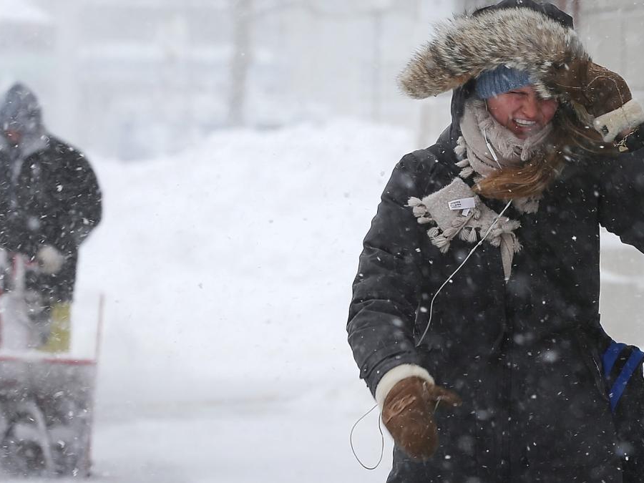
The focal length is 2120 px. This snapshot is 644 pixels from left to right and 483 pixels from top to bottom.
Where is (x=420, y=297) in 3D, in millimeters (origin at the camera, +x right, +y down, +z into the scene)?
(204, 115, 4384)

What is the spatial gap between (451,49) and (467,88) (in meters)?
0.10

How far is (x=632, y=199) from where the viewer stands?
171 inches

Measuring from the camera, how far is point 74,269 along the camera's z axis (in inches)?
469

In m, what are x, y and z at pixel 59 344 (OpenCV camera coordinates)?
(-1.39, 0.54, 11.19)

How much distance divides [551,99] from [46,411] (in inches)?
253

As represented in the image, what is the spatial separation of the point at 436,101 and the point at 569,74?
14.2 m

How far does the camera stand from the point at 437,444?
383 cm

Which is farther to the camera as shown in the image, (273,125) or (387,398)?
(273,125)

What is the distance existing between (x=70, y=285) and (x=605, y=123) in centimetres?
785

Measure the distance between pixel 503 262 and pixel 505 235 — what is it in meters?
0.06

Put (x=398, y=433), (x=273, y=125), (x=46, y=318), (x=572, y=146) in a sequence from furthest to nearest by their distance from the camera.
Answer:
(x=273, y=125) > (x=46, y=318) > (x=572, y=146) > (x=398, y=433)

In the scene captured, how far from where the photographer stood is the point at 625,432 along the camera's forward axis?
437 centimetres

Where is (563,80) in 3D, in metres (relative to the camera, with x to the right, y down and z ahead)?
(0.50, -0.33, 4.36)

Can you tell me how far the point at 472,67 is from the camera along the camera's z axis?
4.55 metres

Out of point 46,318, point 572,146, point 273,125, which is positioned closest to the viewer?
point 572,146

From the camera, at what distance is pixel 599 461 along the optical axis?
4.24 m

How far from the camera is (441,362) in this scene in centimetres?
436

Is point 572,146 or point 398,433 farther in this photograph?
point 572,146

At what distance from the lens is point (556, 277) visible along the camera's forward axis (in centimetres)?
435

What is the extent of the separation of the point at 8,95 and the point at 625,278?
3.88 m

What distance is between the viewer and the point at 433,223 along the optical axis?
4384 millimetres

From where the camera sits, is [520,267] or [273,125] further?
[273,125]
